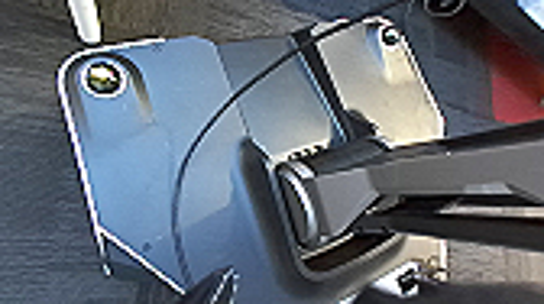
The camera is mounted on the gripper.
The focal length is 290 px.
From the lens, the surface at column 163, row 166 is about 39.5 cm away.
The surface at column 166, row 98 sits 41.4 cm from the camera.
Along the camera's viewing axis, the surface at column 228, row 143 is 43.0 cm out.
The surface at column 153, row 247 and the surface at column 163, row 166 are 10.6 cm apart.
